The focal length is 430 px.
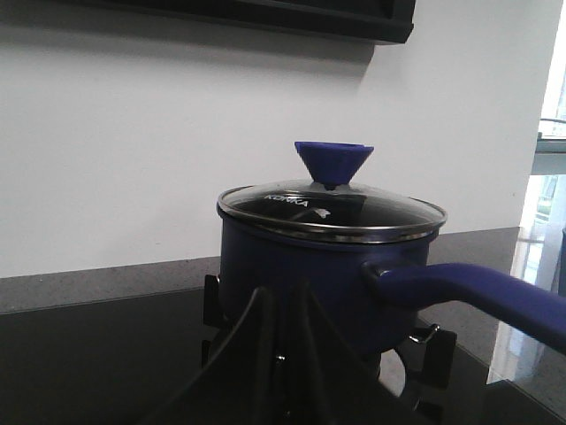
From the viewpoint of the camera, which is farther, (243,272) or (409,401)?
(409,401)

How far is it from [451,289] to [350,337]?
0.290ft

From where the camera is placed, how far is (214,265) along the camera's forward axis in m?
0.568

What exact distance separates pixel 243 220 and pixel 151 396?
16.3 centimetres

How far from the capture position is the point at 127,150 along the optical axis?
20.40 inches

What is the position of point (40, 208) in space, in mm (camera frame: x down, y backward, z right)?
(15, -495, -274)

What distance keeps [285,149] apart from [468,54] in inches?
13.70

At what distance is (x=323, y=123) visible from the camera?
62.2 cm

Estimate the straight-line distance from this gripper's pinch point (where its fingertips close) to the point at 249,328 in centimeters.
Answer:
2.9

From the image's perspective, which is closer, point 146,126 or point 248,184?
point 146,126

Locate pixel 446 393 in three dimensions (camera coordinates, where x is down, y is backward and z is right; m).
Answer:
(0.160, -0.355, 0.131)

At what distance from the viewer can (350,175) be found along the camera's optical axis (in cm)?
32.9

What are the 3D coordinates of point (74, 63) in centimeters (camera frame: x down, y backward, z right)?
(-14.2, -47.6, -22.6)

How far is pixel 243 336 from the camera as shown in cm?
8.6

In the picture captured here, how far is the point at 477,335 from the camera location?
455 millimetres

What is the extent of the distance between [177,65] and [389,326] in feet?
1.272

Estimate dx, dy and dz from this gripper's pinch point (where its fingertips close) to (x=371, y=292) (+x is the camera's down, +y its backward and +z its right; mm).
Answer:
(27, -151, 55)

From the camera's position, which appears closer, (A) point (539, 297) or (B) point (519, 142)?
(A) point (539, 297)

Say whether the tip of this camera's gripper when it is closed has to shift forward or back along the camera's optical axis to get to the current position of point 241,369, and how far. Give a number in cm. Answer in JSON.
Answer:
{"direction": "back", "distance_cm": 4.2}

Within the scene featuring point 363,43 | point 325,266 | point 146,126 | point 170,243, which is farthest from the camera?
point 363,43

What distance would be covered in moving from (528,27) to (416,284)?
2.286ft

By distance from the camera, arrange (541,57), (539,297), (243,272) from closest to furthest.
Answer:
(539,297), (243,272), (541,57)

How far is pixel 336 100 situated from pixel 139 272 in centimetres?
35.2

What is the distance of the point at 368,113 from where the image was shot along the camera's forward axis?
652 mm

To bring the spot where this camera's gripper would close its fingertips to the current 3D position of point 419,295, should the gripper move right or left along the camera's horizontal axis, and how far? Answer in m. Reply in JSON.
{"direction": "right", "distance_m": 0.073}

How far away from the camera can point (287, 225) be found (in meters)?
0.267

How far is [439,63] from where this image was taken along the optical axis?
68.4cm
